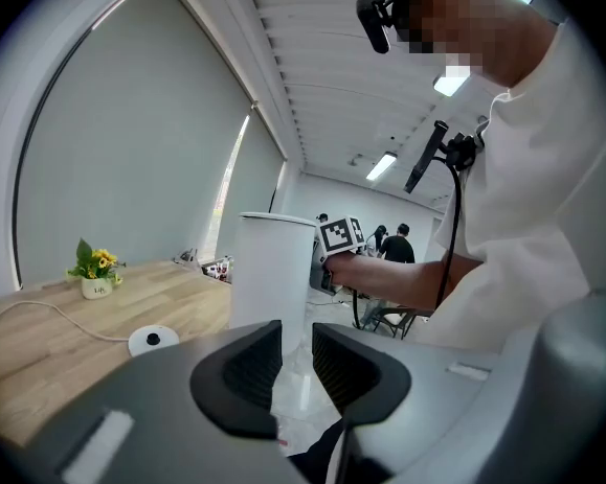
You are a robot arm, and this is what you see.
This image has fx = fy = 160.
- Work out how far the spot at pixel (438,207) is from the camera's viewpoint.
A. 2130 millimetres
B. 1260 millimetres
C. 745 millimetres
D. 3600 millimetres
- D. 3600 millimetres
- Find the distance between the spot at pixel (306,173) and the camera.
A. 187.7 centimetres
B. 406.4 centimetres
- B. 406.4 centimetres
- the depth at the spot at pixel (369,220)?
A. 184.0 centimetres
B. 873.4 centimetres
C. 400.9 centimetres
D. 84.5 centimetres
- C. 400.9 centimetres
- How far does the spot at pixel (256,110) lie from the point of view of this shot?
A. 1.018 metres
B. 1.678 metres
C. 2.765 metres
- B. 1.678 metres
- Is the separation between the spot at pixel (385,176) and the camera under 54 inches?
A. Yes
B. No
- B. No
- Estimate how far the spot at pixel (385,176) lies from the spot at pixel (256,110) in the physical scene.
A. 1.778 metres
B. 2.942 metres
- B. 2.942 metres
